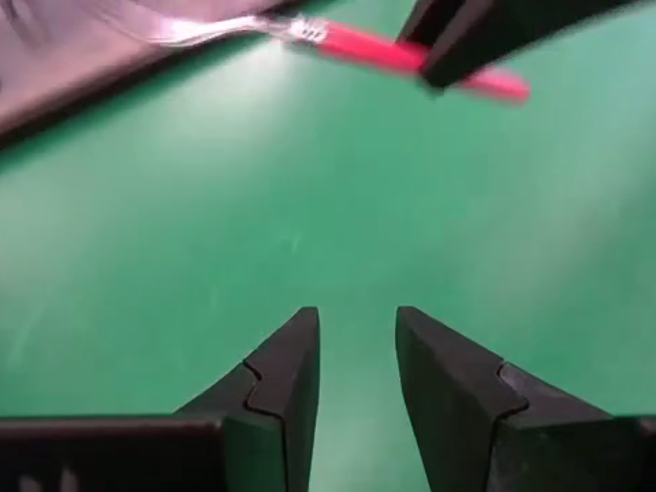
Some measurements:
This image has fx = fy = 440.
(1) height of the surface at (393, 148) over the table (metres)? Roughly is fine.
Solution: 0.00 m.
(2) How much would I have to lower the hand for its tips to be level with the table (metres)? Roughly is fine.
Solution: 0.10 m.
